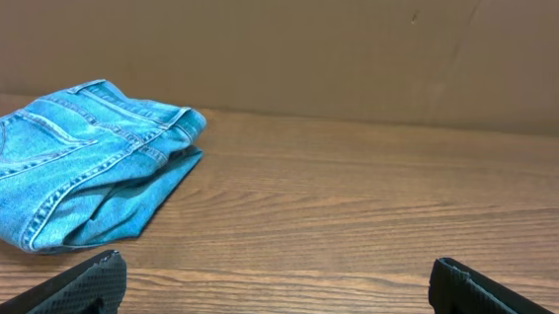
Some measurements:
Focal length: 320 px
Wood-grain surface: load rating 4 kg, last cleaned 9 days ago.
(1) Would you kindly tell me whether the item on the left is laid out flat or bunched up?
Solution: Folded and bunched up
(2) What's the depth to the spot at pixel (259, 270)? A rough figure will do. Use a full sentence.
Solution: The camera is separated from the spot at pixel (259, 270) by 0.30 metres.
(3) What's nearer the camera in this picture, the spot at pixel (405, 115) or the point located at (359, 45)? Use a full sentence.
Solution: The nearer to the camera, of the spot at pixel (405, 115) and the point located at (359, 45), is the point located at (359, 45).
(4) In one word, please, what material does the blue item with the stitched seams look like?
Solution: Denim
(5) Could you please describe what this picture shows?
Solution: A piece of blue fabric with stitched seams lies on a brown wood-grain surface in front of a plain brown upright panel, with two dark gripper tips at the lower corners.
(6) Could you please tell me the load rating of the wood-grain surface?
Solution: The load rating of the wood-grain surface is 4 kg.
